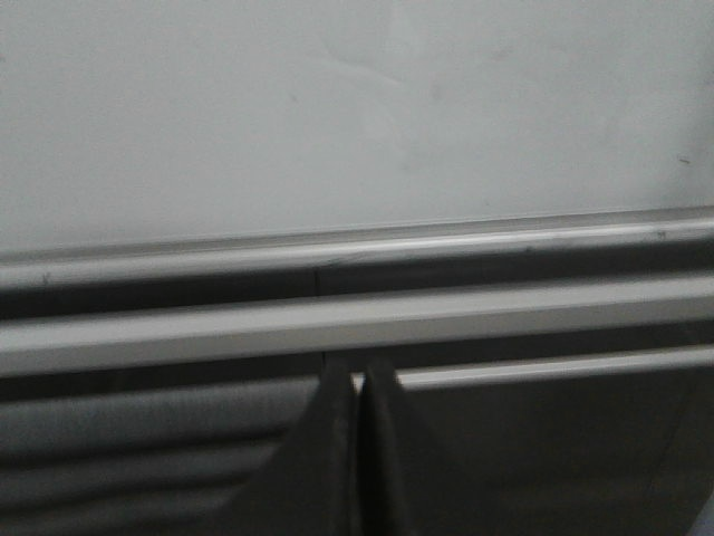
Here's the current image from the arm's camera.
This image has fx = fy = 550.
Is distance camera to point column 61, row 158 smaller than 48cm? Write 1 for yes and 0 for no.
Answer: 1
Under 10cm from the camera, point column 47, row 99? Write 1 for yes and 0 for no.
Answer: 0
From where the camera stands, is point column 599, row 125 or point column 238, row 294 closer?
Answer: point column 599, row 125
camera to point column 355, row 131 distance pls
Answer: 22.6cm
